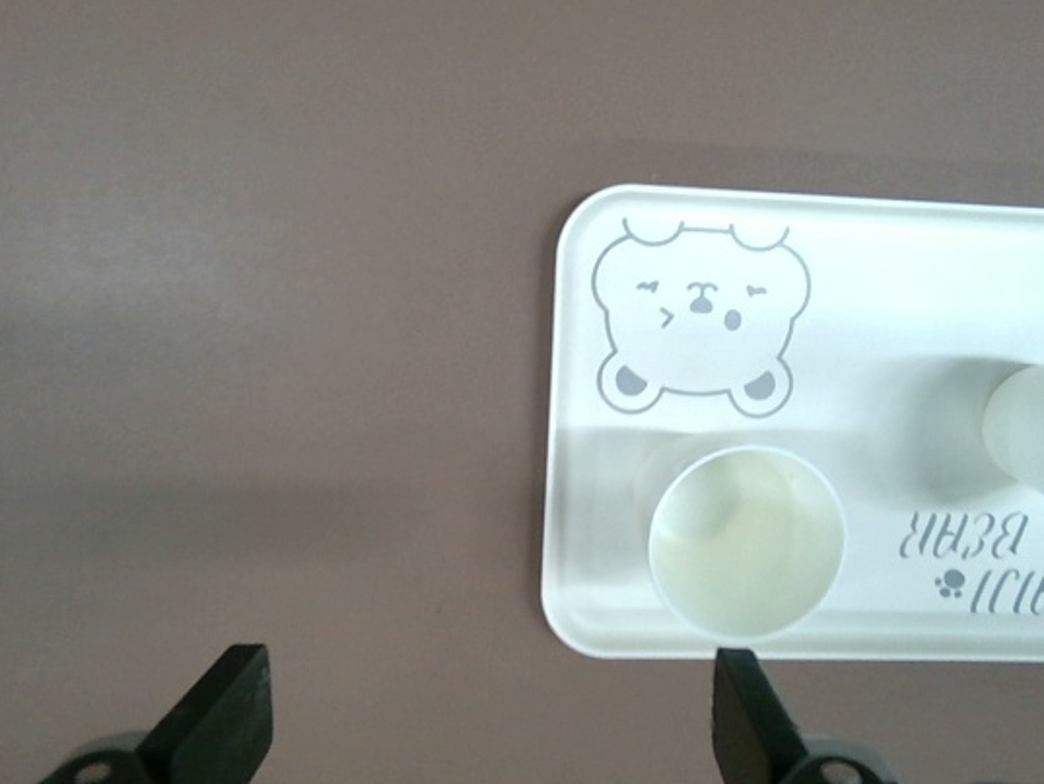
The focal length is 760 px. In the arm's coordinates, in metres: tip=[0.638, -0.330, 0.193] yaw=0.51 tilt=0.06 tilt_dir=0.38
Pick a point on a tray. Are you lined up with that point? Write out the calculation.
Tray: at (850, 327)
Where the gripper would land: (493, 494)
Error right in the picture ≈ 0.172 m
Error up in the picture ≈ 0.077 m
Picture right, in the arm's axes = (cos(yaw), sin(yaw)) = (cos(0.51), sin(0.51)) = (0.873, 0.488)
Picture up, in the arm's axes = (-sin(yaw), cos(yaw)) = (-0.488, 0.873)
Move = error right · picture right + error up · picture up = 0.172 · (0.873, 0.488) + 0.077 · (-0.488, 0.873) = (0.113, 0.151) m
New position = tip + move = (0.638, -0.330) + (0.113, 0.151) = (0.751, -0.179) m
Length of the move = √(0.113² + 0.151²) = 0.189 m
Lined up (within 0.02 m)? 0.189 ≥ 0.02, so no
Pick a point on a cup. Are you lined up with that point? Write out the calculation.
Cup: at (741, 520)
Where the gripper would land: (493, 494)
Error right in the picture ≈ 0.121 m
Error up in the picture ≈ -0.016 m
Picture right, in the arm's axes = (cos(yaw), sin(yaw)) = (cos(0.51), sin(0.51)) = (0.873, 0.488)
Picture up, in the arm's axes = (-sin(yaw), cos(yaw)) = (-0.488, 0.873)
Move = error right · picture right + error up · picture up = 0.121 · (0.873, 0.488) + (-0.016) · (-0.488, 0.873) = (0.113, 0.045) m
New position = tip + move = (0.638, -0.330) + (0.113, 0.045) = (0.751, -0.285) m
Length of the move = √(0.113² + 0.045²) = 0.122 m
Lined up (within 0.02 m)? 0.122 ≥ 0.02, so no
